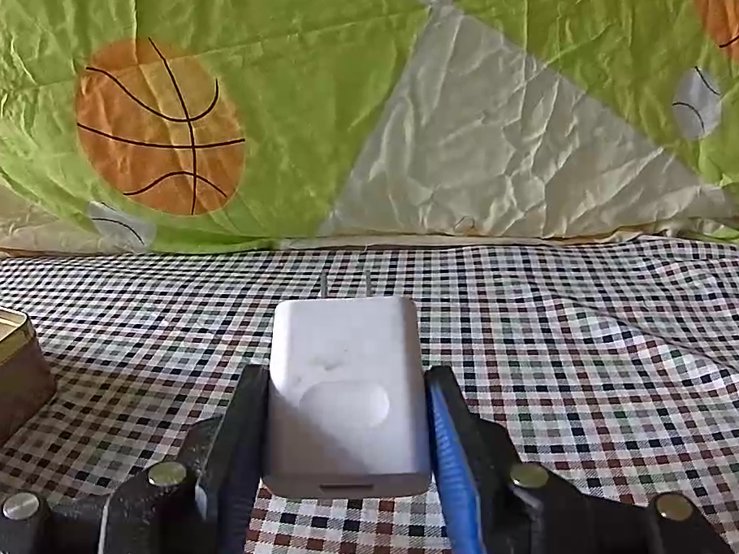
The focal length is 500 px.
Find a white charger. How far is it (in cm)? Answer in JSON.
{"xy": [348, 410], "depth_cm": 10.6}
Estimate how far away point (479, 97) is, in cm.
37.8
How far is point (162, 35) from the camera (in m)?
0.361
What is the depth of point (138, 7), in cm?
35.1
